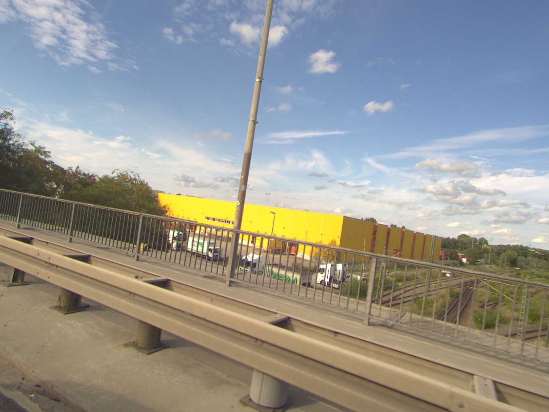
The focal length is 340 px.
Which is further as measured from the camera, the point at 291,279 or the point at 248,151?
the point at 291,279

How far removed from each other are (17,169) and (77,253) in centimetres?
3045

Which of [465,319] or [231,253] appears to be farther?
[465,319]

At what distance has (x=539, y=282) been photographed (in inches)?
151

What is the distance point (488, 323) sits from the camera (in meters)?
46.0

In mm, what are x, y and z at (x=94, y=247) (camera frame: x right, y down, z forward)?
(-4407, 974, 8249)

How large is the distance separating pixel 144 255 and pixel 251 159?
303 cm

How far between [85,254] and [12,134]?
88.2ft

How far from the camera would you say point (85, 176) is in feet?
128

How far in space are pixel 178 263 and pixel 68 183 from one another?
36.0 metres

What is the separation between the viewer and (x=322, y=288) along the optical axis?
4957cm

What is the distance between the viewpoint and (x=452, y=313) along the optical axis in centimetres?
5175

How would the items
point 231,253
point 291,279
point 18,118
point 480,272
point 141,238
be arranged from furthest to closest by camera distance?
point 291,279 → point 18,118 → point 141,238 → point 231,253 → point 480,272

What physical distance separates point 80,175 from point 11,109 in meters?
12.3

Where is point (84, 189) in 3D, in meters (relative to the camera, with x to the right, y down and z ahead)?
(-19.47, -1.65, 34.54)

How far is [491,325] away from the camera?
155 feet

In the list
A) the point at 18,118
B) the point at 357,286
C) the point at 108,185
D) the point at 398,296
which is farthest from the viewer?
the point at 398,296

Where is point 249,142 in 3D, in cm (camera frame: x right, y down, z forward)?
(-47, -115, 640)

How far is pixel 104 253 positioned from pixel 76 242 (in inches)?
58.7

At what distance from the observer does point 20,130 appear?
27838mm

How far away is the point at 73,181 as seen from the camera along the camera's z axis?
39073 millimetres

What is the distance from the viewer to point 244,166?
6.40m

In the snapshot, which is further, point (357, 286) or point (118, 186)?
point (357, 286)
